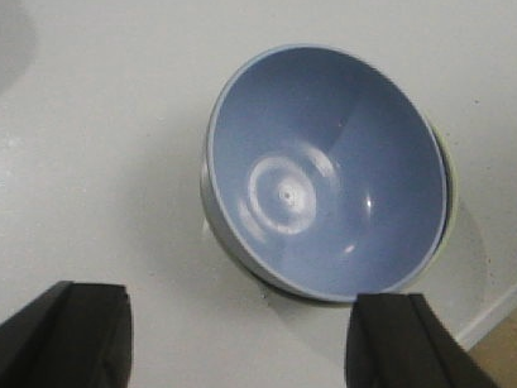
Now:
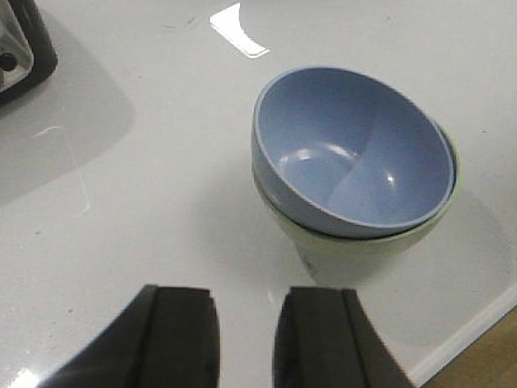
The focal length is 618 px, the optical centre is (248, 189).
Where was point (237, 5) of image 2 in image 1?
out of view
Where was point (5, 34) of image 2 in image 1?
out of view
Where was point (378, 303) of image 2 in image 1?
[339, 336]
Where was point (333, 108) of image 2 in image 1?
[306, 88]
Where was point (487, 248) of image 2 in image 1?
[463, 265]
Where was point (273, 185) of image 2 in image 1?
[233, 243]
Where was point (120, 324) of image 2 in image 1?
on the gripper
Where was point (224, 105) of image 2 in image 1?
[158, 32]
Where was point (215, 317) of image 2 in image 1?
on the gripper
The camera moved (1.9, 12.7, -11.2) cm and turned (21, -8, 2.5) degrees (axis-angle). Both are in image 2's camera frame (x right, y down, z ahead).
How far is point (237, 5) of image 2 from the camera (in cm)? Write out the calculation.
In image 1: out of view, so can't triangulate
Estimated depth ≈ 63.5 cm
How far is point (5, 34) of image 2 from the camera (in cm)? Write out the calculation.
In image 1: out of view, so can't triangulate
Estimated depth ≈ 50.9 cm
